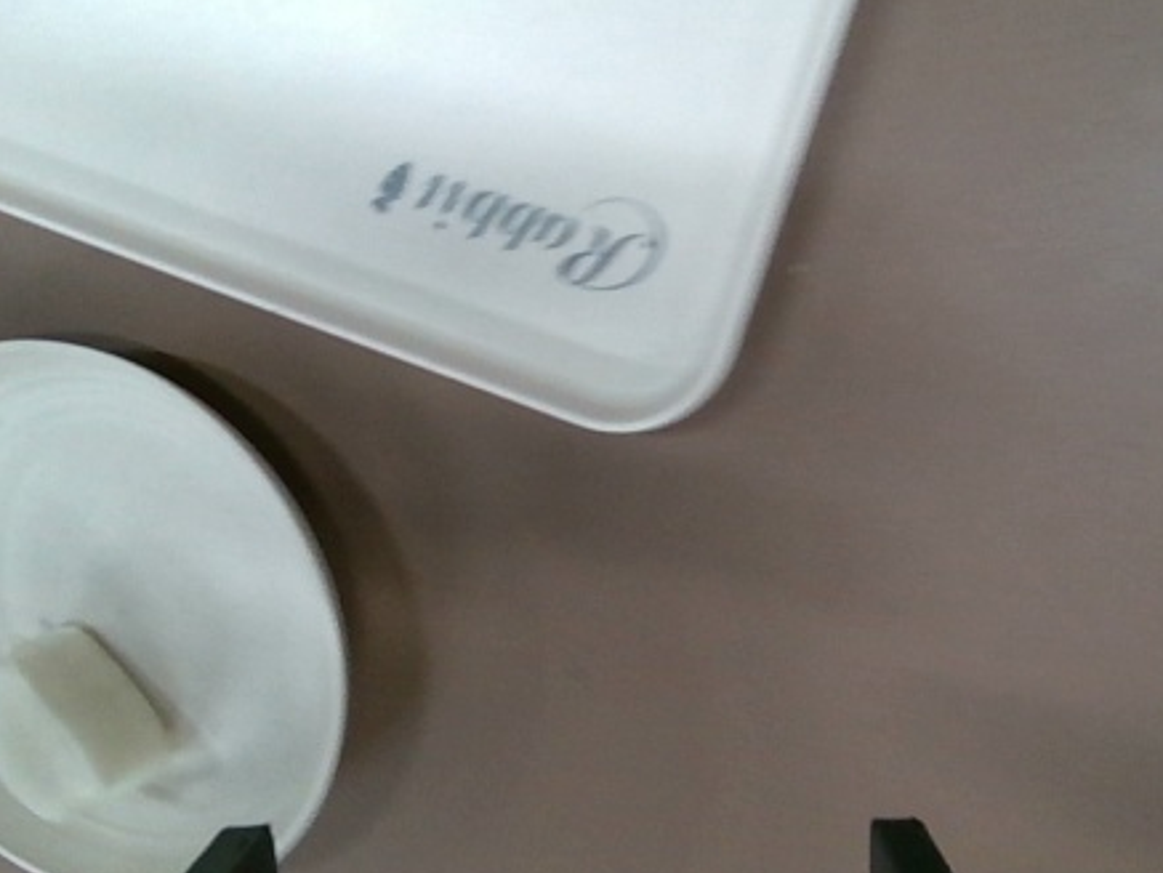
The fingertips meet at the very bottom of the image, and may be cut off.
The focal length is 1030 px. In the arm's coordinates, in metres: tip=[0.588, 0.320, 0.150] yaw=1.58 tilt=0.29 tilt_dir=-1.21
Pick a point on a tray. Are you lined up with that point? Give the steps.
Tray: pixel (318, 65)
Going straight down, the gripper lands at: (737, 563)
Offset right in the picture ≈ -0.124 m
Offset up in the picture ≈ 0.145 m
Picture right, in the arm's axes = (cos(yaw), sin(yaw)) = (cos(1.58), sin(1.58)) = (-0.009, 1.000)
Picture up, in the arm's axes = (-sin(yaw), cos(yaw)) = (-1.000, -0.009)
Move = offset right · picture right + offset up · picture up = -0.124 · (-0.009, 1.000) + 0.145 · (-1.000, -0.009) = (-0.144, -0.125) m
Target = tip + move = (0.588, 0.320) + (-0.144, -0.125) = (0.444, 0.195) m
Length of the move = √((-0.144)² + (-0.125)²) = 0.191 m
Lined up (within 0.02 m)? 0.191 ≥ 0.02, so no
